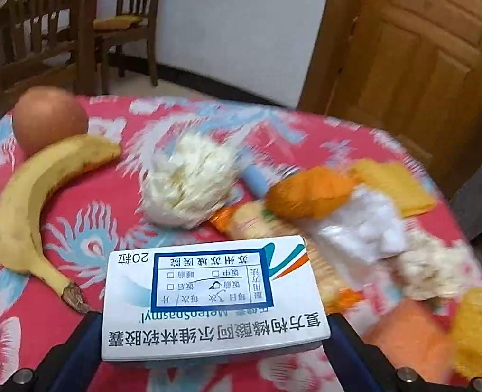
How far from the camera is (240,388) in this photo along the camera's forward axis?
12.8 centimetres

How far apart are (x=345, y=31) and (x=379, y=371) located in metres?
1.508

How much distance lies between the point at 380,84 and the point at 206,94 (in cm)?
100.3

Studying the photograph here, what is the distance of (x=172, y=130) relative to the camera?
11.83 inches

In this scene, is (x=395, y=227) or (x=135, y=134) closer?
(x=395, y=227)

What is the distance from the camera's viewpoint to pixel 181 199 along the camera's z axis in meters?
0.181

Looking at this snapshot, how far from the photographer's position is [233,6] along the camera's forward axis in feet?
4.321

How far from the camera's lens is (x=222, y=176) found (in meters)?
0.189

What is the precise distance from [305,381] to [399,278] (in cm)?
11.7

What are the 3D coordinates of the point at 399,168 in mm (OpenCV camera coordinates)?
(191, -38, 315)

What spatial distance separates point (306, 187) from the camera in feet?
0.592

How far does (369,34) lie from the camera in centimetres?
124.1

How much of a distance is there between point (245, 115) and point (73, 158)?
21.7 centimetres

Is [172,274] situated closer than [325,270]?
Yes

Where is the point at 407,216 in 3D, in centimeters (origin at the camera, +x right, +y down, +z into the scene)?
(17.3, 1.6, 26.8)

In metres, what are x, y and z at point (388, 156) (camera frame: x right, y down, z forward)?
(0.204, -0.060, 0.368)

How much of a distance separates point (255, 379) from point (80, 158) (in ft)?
0.661

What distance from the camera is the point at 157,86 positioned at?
1754 mm

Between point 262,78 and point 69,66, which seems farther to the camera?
point 262,78

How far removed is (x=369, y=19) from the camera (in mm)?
1195

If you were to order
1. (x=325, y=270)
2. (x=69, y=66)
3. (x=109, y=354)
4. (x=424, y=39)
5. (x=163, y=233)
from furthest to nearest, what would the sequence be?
(x=424, y=39)
(x=69, y=66)
(x=163, y=233)
(x=325, y=270)
(x=109, y=354)

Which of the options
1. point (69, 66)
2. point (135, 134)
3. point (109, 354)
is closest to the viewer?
point (109, 354)

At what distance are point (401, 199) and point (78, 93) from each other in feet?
3.865
